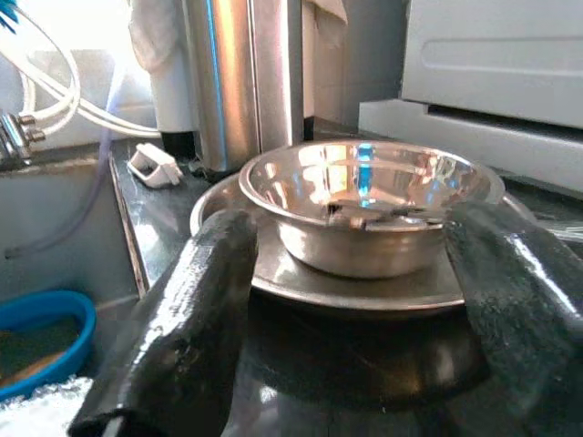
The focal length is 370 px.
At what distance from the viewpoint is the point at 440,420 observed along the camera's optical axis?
0.129 m

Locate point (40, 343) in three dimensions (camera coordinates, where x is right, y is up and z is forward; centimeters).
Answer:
(-31.3, -16.6, 44.2)

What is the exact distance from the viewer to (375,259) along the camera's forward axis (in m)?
0.183

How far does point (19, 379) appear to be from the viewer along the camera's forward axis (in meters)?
0.396

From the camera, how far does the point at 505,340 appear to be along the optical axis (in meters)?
0.070

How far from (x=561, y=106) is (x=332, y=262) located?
0.311 metres

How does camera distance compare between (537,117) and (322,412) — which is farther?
(537,117)

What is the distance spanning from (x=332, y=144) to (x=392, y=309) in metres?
0.152

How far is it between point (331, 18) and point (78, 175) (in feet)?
1.233

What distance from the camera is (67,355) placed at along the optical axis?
15.81 inches

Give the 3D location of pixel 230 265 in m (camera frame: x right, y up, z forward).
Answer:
(-0.012, -0.011, 0.072)

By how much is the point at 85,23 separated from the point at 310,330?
0.493 meters

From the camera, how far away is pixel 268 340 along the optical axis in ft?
0.538

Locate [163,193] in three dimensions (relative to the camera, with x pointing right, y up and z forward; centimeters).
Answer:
(-11.9, 1.6, 33.2)

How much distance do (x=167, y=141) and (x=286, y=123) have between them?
165mm

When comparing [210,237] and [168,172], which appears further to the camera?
[168,172]

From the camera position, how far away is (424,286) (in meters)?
0.191

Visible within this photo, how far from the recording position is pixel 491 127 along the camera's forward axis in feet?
1.335

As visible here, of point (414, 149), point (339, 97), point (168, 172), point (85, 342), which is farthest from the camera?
point (339, 97)

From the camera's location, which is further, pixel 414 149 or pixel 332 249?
pixel 414 149

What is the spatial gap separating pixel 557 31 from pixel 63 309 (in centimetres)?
64.6

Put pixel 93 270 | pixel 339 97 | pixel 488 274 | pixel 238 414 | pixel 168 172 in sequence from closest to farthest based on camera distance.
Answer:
pixel 488 274 < pixel 238 414 < pixel 168 172 < pixel 93 270 < pixel 339 97

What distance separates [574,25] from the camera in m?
0.328
